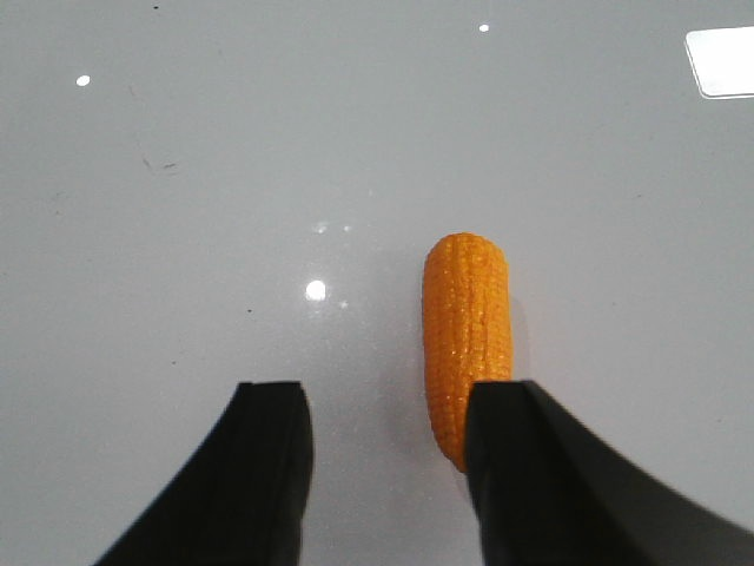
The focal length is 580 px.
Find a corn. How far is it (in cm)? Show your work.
Location: (467, 313)
Opposite edges: (425, 353), (511, 350)
Size in pixels = √((511 − 425)² + (353 − 350)²) = 86 px
Actual size ≈ 4.6 cm
Distance from the camera = focal length × actual size ÷ size in pixels = 580 × 4.6 ÷ 86 = 31.0 cm
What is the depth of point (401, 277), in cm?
38.2
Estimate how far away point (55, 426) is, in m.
0.358
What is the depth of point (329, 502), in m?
0.316
